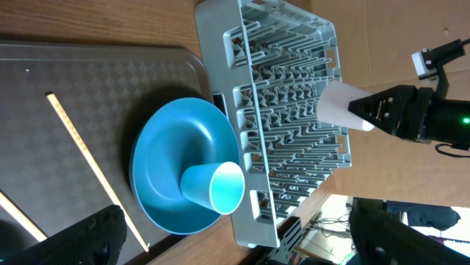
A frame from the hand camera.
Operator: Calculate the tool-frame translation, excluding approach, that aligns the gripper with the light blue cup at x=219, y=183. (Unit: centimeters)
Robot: 2.8 cm to the left, then 17.4 cm down.
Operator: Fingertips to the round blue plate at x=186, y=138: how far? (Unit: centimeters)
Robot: ~31.9 cm.
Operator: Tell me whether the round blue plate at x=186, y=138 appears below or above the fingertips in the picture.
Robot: Above.
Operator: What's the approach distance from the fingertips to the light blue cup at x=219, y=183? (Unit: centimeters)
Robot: ~24.3 cm.
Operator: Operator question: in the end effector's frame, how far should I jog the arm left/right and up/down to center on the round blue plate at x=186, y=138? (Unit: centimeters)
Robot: 8.4 cm to the left, then 11.4 cm down.
